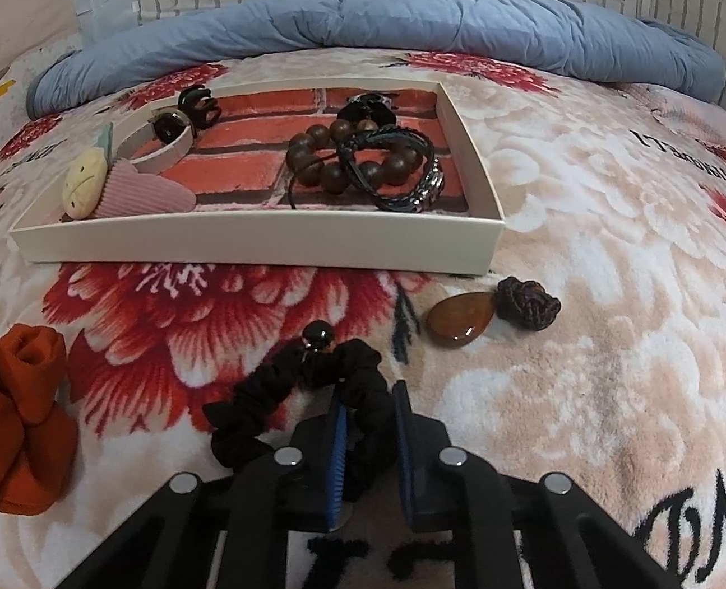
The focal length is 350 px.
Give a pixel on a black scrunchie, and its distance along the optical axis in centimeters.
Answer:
[300, 403], 12.4 centimeters

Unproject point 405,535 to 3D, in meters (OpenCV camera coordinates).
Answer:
(0.013, 0.078, 0.091)

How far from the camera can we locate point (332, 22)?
0.529 metres

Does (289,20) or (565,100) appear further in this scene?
(289,20)

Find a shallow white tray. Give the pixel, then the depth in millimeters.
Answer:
(254,246), 158 millimeters

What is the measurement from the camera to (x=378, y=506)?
99mm

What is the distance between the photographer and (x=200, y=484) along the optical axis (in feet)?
0.206

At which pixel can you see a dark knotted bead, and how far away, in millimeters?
(526, 298), 140 millimeters

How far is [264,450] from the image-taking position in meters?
0.099

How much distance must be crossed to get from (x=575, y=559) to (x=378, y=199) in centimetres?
17.7

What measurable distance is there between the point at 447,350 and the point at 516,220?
10.3cm

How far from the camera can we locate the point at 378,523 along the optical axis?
9.5 cm

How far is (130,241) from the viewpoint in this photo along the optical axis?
0.510 feet

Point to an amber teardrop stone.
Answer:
[459,319]

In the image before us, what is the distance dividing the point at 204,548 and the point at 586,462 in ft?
0.422

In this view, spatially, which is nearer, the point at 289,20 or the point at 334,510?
the point at 334,510

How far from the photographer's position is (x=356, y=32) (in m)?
0.540

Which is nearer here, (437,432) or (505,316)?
(437,432)

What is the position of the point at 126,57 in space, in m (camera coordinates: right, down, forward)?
(-0.574, -0.578, 0.537)

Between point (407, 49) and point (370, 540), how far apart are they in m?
0.753

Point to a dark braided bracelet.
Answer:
(400,173)

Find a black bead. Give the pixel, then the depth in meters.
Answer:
(318,334), 0.129 meters

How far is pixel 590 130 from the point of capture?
0.303 metres
